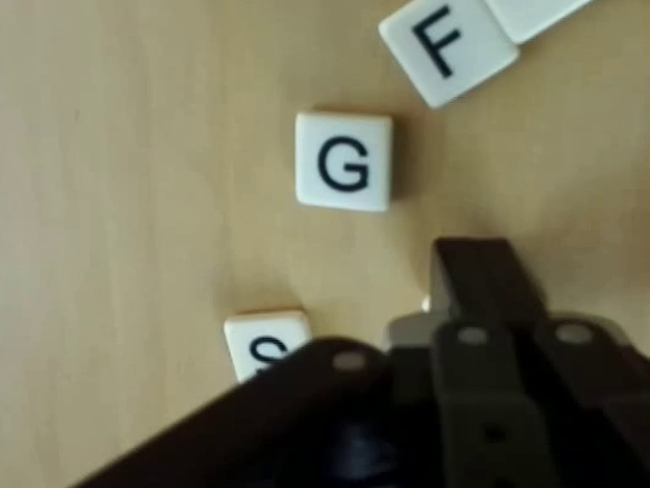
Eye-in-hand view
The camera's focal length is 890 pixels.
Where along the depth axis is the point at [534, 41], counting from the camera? 0.156 m
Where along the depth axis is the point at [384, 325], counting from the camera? 0.187 m
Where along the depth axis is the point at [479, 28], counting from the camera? 0.152 m
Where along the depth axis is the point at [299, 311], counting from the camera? 0.190 m
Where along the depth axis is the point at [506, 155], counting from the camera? 0.166 m
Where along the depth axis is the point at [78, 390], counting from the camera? 0.217 m
